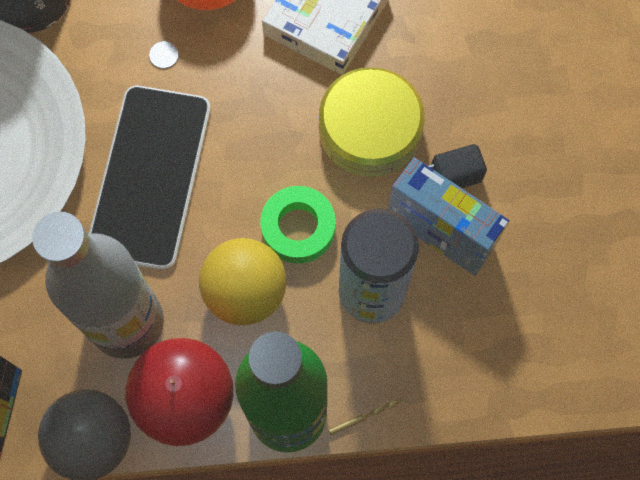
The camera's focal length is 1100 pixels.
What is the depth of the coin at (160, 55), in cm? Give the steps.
True size ≈ 2.4 cm
Edge pixels: (150, 58), (177, 51)
Apparent size = √((177 - 150)² + (58 - 51)²) = 28 px
Depth = focal length × true size / apparent size = 1100 × 2.4 / 28 = 94.3 cm
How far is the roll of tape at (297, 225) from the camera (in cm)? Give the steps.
True size ≈ 6.2 cm
Edge pixels: (297, 186), (297, 263)
Apparent size = 263 - 186 = 77 px
Depth = focal length × true size / apparent size = 1100 × 6.2 / 77 = 88.6 cm
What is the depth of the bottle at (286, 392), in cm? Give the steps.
True size ≈ 5.8 cm
Edge pixels: (236, 392), (327, 392)
Apparent size = 327 - 236 = 91 px
Depth = focal length × true size / apparent size = 1100 × 5.8 / 91 = 70.1 cm
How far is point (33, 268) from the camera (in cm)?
88.0
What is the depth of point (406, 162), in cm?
89.6
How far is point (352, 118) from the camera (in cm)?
87.8
